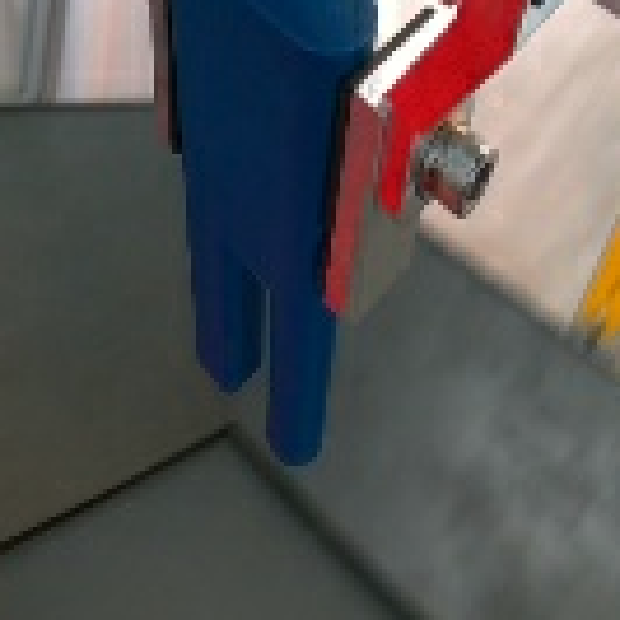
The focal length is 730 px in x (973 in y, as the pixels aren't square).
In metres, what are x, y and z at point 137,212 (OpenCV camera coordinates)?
(-0.132, -0.056, 0.550)

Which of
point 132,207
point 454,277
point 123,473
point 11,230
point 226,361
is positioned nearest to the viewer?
point 226,361

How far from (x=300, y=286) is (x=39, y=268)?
0.382 m

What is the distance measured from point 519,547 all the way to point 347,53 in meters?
0.467

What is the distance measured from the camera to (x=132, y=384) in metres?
0.525

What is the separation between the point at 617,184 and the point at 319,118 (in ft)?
1.908

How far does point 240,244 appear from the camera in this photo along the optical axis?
0.147 meters

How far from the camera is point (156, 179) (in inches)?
22.47

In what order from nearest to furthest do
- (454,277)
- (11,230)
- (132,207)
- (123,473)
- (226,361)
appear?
1. (226,361)
2. (11,230)
3. (123,473)
4. (132,207)
5. (454,277)

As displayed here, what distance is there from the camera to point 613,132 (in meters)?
0.631

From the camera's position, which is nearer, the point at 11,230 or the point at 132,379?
the point at 11,230

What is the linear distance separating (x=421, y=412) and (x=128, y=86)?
55.8cm

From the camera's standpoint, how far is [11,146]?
473 millimetres

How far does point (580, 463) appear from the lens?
54.4cm

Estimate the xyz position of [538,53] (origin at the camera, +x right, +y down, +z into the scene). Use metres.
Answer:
(0.190, -0.162, 0.641)

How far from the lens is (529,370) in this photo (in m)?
0.576

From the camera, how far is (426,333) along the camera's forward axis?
0.599m

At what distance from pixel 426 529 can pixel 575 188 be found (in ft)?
0.871

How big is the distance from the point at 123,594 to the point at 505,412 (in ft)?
0.979

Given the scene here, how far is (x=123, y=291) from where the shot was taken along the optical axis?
1.738ft

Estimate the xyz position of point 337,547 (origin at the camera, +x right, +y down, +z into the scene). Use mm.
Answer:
(20, 135, 553)

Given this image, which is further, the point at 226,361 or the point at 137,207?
the point at 137,207

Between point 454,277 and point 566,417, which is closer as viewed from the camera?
point 566,417
